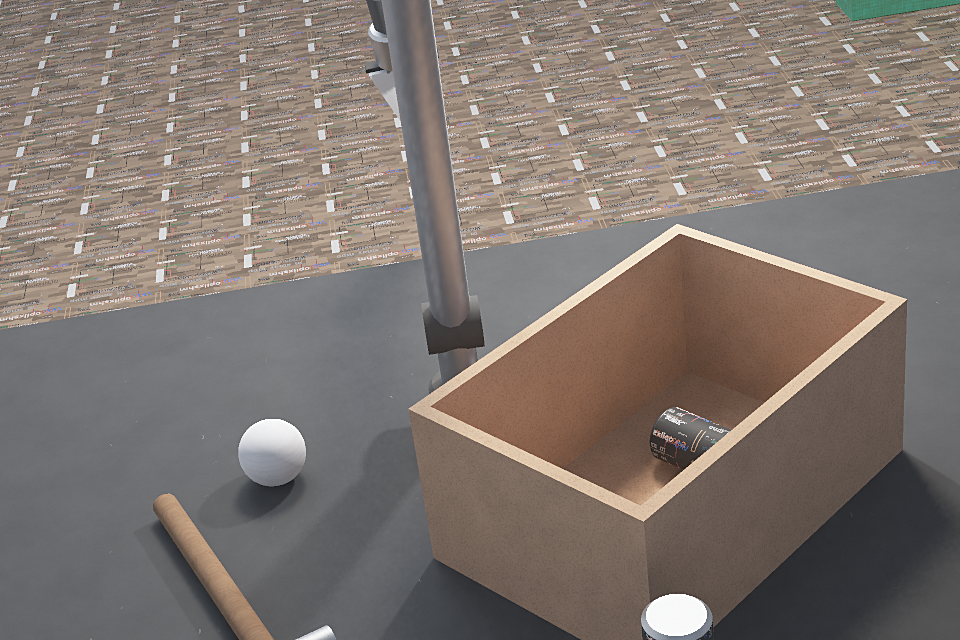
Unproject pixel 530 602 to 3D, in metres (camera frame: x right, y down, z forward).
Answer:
(0.044, 0.246, 1.416)

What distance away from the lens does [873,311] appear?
1.48 metres

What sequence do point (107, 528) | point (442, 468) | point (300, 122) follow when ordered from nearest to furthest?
point (442, 468)
point (107, 528)
point (300, 122)

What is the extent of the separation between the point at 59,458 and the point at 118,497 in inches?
4.28

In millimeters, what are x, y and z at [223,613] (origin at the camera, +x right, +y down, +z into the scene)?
(-228, 261, 1444)

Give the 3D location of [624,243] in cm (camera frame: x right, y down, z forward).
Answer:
(17.3, -9.1, 194.2)

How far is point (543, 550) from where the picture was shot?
4.471 ft

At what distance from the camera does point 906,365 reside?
1668 mm

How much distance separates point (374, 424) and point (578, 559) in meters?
0.41

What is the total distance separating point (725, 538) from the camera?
134.9 centimetres

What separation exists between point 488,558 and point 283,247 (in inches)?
93.22

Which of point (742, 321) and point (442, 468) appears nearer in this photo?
point (442, 468)

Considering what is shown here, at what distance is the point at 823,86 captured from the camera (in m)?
4.11

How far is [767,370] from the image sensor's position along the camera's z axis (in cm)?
161.3

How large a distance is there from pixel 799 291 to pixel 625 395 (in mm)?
209

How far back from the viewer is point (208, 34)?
4895 mm

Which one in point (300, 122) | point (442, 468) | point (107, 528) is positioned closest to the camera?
point (442, 468)

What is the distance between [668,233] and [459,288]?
0.22m

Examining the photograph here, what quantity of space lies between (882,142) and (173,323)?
2354 millimetres

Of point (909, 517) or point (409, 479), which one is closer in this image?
point (909, 517)

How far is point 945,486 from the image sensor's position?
4.923 feet

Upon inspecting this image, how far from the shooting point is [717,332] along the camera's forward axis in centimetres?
163.8

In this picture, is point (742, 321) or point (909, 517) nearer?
point (909, 517)
